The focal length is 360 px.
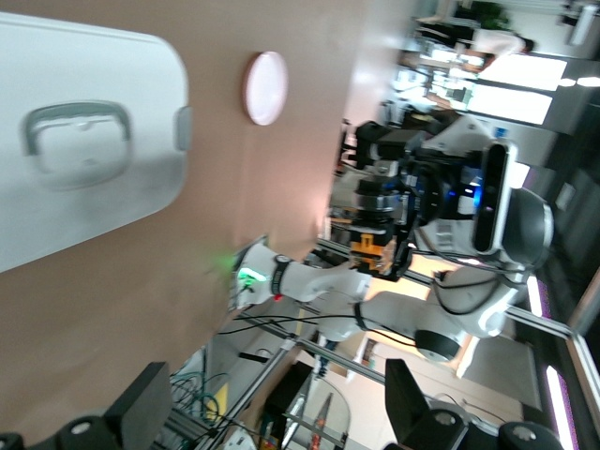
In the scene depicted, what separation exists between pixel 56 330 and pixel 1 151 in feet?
1.325

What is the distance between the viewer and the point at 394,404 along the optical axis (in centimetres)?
13.4

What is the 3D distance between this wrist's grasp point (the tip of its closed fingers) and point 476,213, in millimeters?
302

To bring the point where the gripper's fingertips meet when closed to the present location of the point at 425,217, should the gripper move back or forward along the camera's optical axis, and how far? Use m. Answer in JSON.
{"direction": "forward", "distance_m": 0.226}

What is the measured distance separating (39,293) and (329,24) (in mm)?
1133

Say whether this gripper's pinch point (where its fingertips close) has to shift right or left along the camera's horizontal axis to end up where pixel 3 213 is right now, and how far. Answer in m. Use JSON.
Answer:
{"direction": "left", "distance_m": 0.285}

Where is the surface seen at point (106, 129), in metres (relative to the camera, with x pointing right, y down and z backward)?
(-0.239, -0.121, -0.439)

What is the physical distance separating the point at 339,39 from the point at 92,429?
1453 mm

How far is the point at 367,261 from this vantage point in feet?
1.121

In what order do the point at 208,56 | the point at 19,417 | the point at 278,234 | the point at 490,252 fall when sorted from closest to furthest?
the point at 490,252, the point at 19,417, the point at 208,56, the point at 278,234

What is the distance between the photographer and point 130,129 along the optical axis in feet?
1.538

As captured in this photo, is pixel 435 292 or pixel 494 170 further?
pixel 435 292

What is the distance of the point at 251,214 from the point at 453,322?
0.649 meters

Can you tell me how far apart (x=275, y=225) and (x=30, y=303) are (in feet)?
2.724

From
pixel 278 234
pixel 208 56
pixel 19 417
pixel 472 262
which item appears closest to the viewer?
pixel 472 262

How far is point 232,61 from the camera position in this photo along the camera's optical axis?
2.695 ft

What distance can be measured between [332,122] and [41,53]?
125.4 centimetres

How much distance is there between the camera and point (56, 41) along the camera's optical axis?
358mm

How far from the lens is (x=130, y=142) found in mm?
475

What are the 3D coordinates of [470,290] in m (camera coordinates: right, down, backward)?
(0.326, 0.119, -0.706)

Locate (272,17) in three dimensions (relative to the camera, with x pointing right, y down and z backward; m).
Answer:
(-0.077, -0.532, -0.907)

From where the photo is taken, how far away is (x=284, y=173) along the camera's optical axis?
1.260 m

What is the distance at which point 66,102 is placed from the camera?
385mm

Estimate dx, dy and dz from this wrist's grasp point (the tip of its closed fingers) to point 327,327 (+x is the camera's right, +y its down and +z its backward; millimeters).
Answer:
(80, 215, -856)

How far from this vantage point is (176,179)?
567 mm

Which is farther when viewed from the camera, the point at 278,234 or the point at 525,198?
the point at 278,234

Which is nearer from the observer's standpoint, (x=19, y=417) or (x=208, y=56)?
(x=19, y=417)
